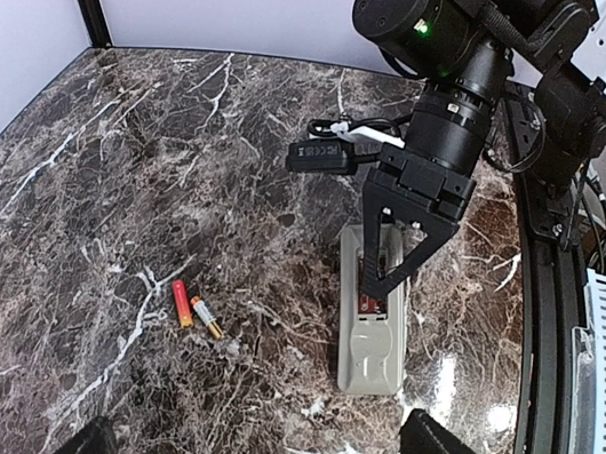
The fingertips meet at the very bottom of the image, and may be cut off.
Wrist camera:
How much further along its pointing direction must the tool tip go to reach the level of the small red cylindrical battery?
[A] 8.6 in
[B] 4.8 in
A
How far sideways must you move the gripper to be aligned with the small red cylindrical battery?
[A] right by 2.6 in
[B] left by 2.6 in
B
